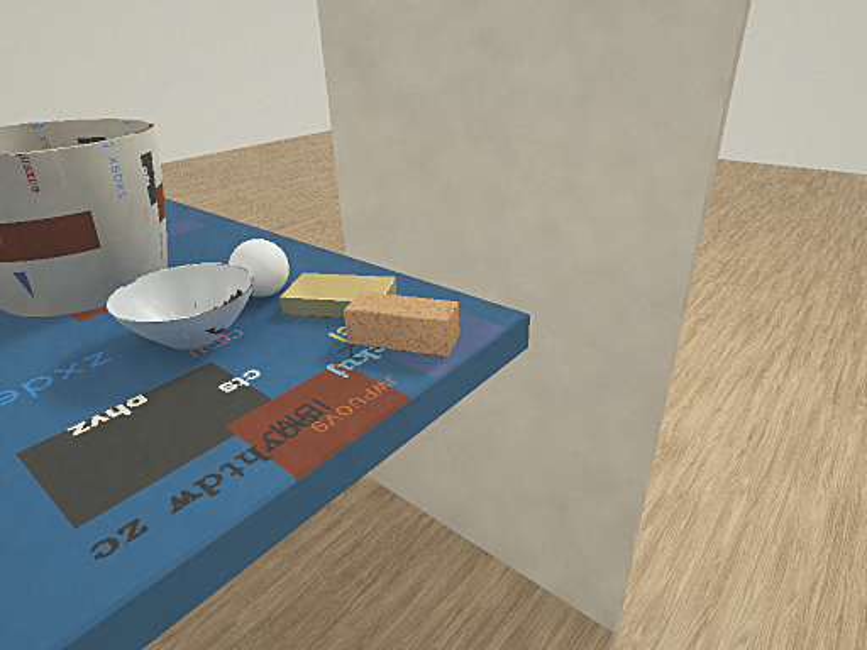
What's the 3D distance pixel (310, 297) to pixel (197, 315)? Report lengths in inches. 3 in
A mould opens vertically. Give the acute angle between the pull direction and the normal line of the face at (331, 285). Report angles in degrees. 0°
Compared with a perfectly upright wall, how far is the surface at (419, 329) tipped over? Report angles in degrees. 0°
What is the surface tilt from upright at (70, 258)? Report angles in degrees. 10°
